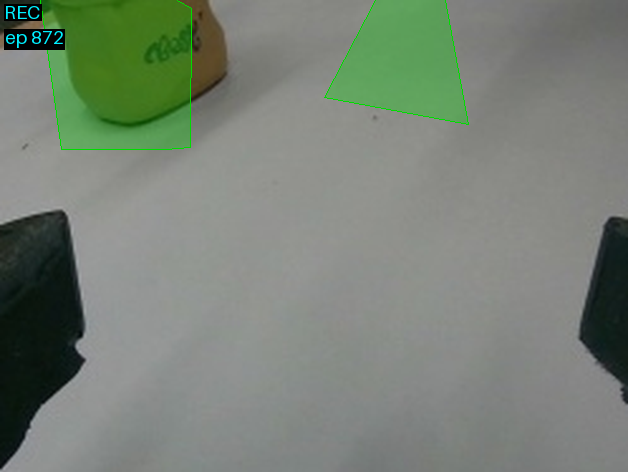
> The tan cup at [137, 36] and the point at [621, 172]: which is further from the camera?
The tan cup at [137, 36]
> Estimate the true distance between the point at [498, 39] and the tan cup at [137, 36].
188mm
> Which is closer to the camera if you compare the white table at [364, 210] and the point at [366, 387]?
The point at [366, 387]
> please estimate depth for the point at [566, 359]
151mm
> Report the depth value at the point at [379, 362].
157mm
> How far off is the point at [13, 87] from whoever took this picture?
340mm
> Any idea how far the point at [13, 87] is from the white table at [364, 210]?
261mm
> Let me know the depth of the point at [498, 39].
302mm
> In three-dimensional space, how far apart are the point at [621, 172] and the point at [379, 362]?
123mm
